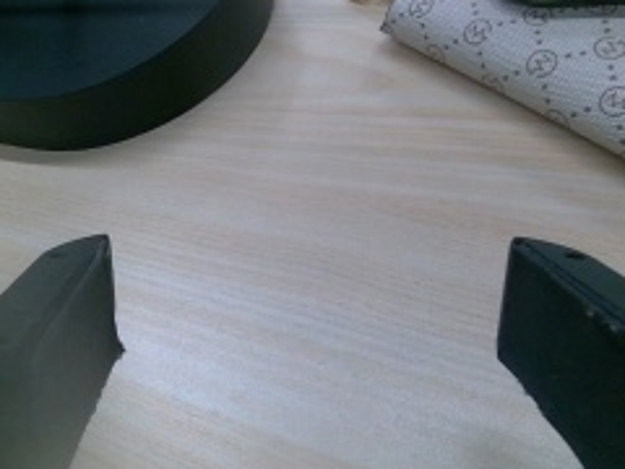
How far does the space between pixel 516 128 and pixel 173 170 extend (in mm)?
120

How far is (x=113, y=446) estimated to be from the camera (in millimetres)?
154

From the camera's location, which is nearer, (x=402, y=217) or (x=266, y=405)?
(x=266, y=405)

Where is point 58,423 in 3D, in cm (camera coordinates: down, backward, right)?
(2.6, -7.4, -3.4)

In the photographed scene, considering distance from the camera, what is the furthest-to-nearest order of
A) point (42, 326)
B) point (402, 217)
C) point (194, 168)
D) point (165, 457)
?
point (194, 168), point (402, 217), point (165, 457), point (42, 326)

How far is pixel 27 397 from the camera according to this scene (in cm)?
6.5

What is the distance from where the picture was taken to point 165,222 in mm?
195

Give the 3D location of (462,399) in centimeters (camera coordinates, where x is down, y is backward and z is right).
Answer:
(4.2, -14.7, 3.7)

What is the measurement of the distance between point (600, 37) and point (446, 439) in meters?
0.124

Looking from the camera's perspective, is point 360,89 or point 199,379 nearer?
point 199,379

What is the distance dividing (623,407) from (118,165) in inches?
7.43

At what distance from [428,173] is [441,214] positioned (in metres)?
0.017

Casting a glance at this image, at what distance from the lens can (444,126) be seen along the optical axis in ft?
0.643

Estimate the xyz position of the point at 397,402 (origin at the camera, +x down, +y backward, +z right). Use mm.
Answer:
(43, -149, 21)

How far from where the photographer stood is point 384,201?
0.184 metres

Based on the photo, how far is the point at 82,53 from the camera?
259mm

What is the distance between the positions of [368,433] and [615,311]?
0.280 feet

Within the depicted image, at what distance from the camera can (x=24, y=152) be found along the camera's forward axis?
0.231 meters

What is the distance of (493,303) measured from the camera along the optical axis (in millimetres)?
159

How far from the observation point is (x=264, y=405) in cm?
15.4

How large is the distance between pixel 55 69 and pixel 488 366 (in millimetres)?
227

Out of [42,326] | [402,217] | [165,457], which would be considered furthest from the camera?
[402,217]

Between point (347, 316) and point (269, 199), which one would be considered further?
point (269, 199)
